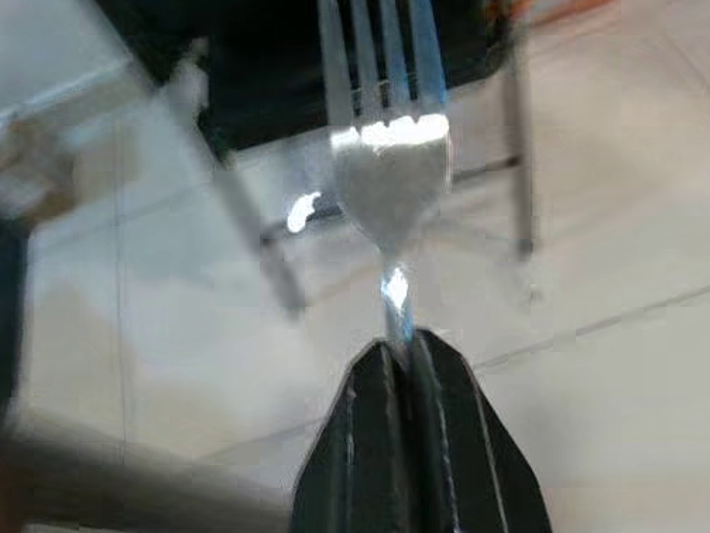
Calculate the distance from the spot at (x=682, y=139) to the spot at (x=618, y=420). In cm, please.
I'd say 45.2 cm.
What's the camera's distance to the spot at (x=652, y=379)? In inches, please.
31.0 in, roughly.
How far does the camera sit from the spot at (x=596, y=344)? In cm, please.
Its depth is about 81.6 cm.
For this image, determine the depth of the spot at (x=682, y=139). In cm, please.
Maybe 89.5 cm.
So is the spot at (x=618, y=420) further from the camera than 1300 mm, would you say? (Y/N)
N.
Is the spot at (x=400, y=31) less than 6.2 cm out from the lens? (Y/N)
N.
